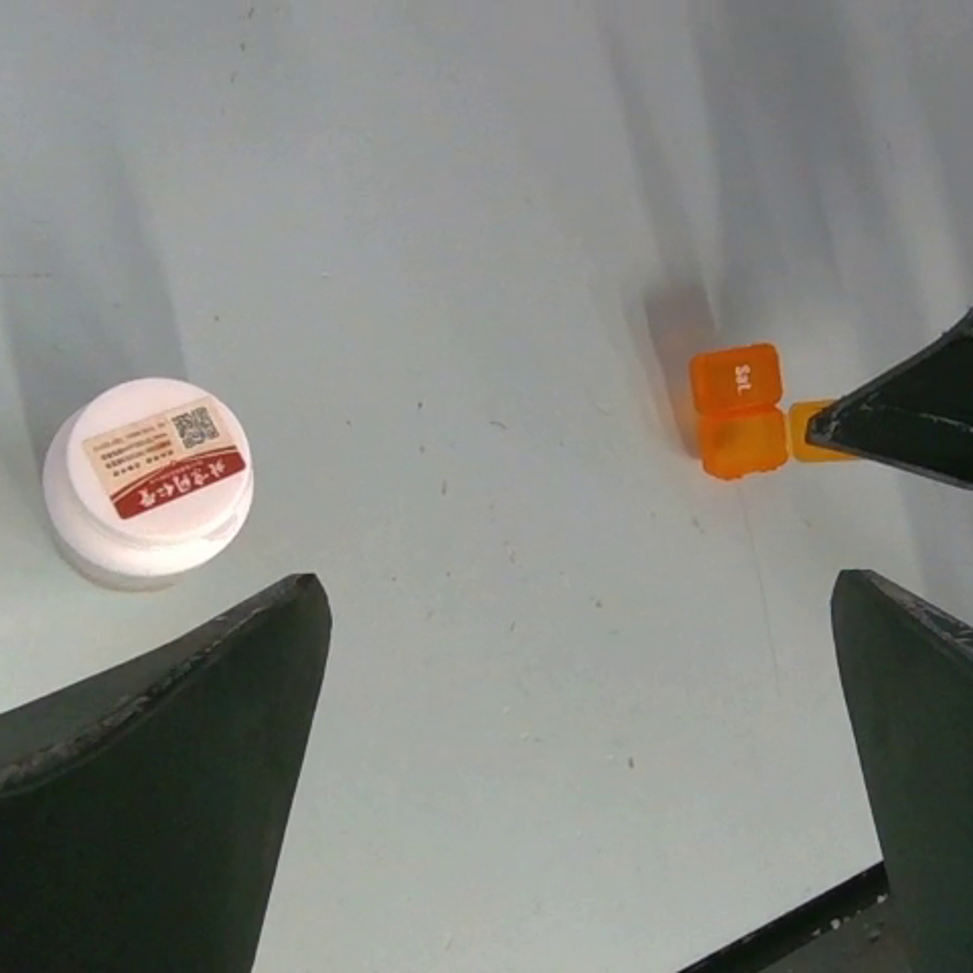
The white pill bottle lies at roughly 20.0 cm from the camera.
I need to move sideways to line up with the white pill bottle, and the move is 10.0 cm to the left.
